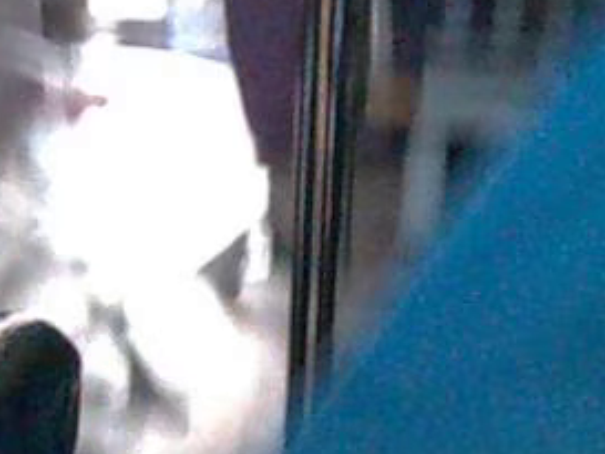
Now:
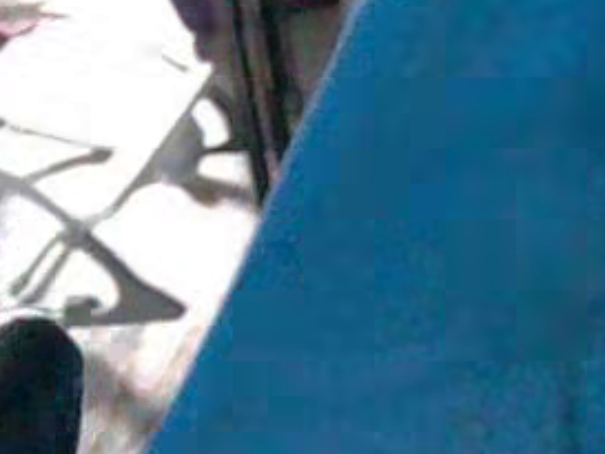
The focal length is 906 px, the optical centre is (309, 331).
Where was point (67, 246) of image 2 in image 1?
[93, 322]
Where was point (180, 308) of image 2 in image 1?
[184, 424]
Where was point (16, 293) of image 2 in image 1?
hidden
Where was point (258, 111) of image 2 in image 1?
[312, 244]
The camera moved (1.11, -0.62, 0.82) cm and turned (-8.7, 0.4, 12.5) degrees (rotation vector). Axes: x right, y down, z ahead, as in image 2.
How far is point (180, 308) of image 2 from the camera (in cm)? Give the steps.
Match in image 1: (184, 424)
Lens distortion: small
With the camera's turn undone = (184, 424) rotated by (8.7, -0.4, -12.5) degrees = (186, 313)
Disparity in x = 186 − 180 = 6 px, too small to triangulate
Depth ≈ 114.1 cm
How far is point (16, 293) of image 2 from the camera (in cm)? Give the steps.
Match in image 1: hidden, so can't triangulate
Depth ≈ 126.3 cm
